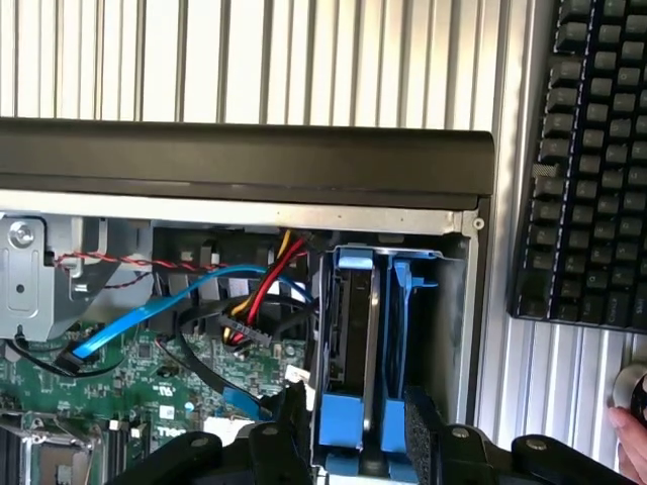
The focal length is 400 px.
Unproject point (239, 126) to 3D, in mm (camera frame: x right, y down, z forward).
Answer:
(-40, -58, 192)

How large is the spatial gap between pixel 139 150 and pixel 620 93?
0.341 m

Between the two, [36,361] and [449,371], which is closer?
[449,371]

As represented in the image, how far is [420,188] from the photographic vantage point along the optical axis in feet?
0.580

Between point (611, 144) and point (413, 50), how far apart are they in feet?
0.569

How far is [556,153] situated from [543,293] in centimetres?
10.9

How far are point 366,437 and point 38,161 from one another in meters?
0.218

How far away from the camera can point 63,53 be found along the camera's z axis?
14.70 inches

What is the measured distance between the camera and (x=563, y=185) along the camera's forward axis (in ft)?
0.993

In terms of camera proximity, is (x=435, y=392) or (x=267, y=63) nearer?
(x=435, y=392)

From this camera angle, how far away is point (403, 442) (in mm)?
198

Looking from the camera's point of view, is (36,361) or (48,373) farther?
(48,373)

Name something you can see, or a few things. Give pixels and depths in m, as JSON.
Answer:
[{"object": "disk", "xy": [350, 312], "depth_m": 0.202}, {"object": "keyboard", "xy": [592, 161], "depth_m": 0.298}]

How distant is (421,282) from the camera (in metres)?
0.220

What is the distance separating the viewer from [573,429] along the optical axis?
34.5 centimetres

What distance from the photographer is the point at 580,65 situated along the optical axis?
0.986 feet

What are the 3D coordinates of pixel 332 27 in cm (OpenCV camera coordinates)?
(0.8, -19.3, 34.8)

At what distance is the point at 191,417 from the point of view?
0.352 meters
